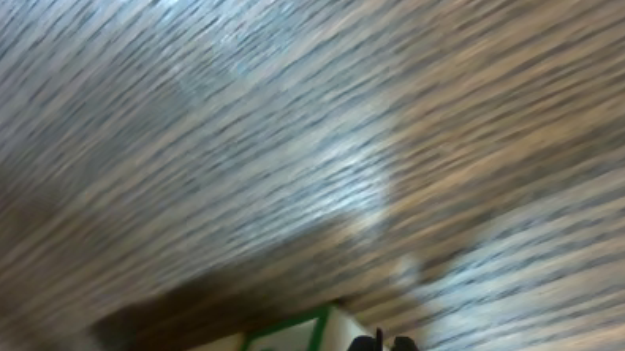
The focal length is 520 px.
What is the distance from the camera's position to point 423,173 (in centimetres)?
8.1

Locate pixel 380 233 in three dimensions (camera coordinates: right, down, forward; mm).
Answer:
(13, 10, 92)

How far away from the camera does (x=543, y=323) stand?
0.10 m

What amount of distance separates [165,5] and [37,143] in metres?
0.04

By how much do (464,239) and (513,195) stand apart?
1.3 cm

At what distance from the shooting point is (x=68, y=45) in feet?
0.28

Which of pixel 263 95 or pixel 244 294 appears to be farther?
pixel 244 294

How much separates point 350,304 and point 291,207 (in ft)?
0.09

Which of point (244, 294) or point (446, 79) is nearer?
point (446, 79)

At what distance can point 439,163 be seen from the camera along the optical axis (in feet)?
0.26

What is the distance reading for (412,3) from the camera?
0.07 meters

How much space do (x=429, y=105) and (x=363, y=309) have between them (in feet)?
0.17

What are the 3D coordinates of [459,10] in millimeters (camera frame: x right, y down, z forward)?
(19, -21, 63)

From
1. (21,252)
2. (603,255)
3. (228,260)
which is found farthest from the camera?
(21,252)

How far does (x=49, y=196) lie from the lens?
11.3 cm

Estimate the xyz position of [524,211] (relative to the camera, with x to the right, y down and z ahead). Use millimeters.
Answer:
(35, 6, 80)

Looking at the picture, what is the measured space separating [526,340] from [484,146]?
49 millimetres

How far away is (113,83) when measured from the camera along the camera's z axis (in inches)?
3.47

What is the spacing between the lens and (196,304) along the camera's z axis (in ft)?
0.41

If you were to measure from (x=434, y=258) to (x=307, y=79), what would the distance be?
0.133ft

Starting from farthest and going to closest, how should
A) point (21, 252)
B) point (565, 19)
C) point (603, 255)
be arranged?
point (21, 252)
point (603, 255)
point (565, 19)

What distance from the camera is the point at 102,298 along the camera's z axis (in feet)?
0.44

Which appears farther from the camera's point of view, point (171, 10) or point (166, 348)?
point (166, 348)
